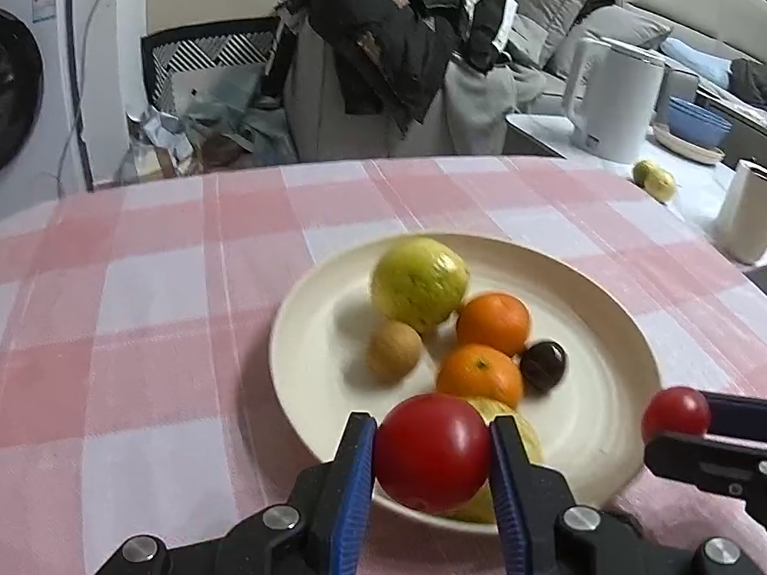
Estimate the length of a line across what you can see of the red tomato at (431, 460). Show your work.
Actual span ≈ 2.9 cm
Opposite edges: (422, 510), (444, 394)
Span in pixels = √((444 - 422)² + (510 - 394)²) = 118 px
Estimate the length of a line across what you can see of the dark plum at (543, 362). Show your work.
Actual span ≈ 2.4 cm
Opposite edges: (536, 342), (553, 388)
Span in pixels = √((553 - 536)² + (388 - 342)²) = 49 px
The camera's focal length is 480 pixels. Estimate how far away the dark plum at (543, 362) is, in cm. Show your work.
Depth = focal length · actual span / span in pixels = 480 · 2.4 / 49 = 23.5 cm
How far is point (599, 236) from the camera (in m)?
0.390
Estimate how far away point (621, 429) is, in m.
0.219
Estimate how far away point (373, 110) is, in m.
1.052
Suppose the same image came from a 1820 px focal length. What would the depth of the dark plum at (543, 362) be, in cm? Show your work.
Depth = focal length · actual span / span in pixels = 1820 · 2.4 / 49 = 89.1 cm
